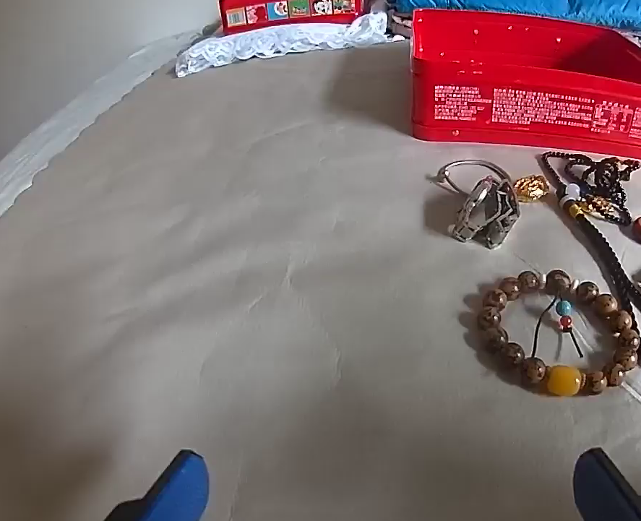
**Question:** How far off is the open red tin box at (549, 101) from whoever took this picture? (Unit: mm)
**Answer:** 288mm.

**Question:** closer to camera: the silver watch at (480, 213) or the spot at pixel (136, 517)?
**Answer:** The spot at pixel (136, 517).

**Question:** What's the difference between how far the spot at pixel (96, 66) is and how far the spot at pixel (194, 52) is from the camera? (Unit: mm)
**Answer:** 361mm.

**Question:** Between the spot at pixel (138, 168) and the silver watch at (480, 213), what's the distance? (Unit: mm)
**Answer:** 299mm.

